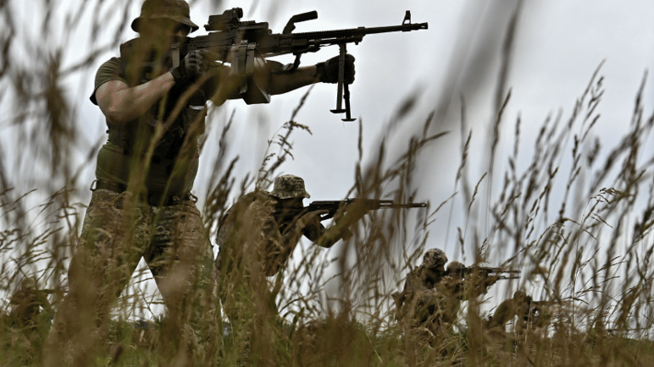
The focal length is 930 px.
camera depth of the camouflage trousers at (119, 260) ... 4.32 meters
